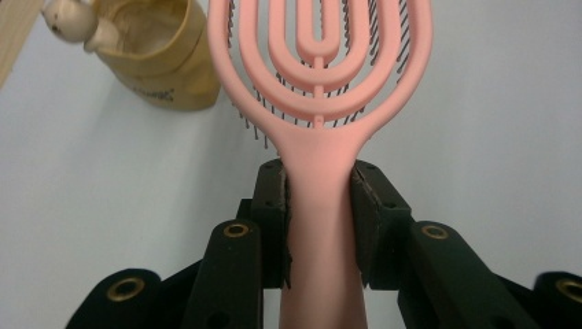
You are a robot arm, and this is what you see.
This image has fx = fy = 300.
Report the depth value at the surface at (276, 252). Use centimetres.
7
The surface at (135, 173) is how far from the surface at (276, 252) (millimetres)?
220
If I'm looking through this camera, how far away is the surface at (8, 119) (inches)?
11
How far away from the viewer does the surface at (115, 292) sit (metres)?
0.06
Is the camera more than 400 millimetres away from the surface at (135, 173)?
Nope.
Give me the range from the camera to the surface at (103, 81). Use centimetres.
28
